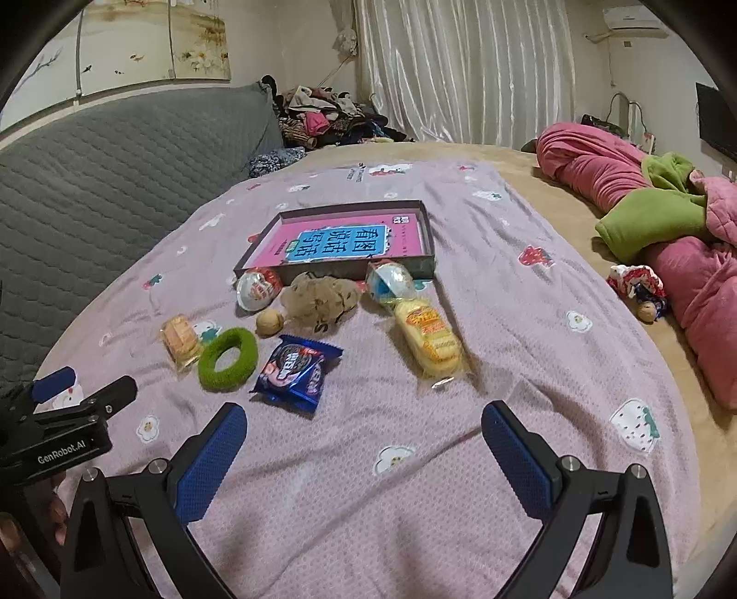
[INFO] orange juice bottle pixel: no orange juice bottle in this image
[INFO] blue cookie packet position in the image: column 295, row 371
[INFO] distance from camera to the walnut: 0.312 m
